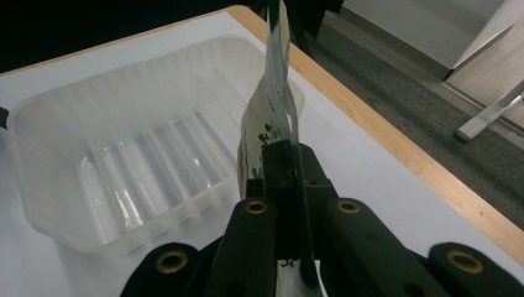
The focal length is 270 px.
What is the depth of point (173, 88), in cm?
30.5
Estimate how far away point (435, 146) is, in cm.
121.0
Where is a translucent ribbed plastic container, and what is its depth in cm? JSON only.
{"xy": [126, 137], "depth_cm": 31.3}
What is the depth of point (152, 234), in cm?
24.6
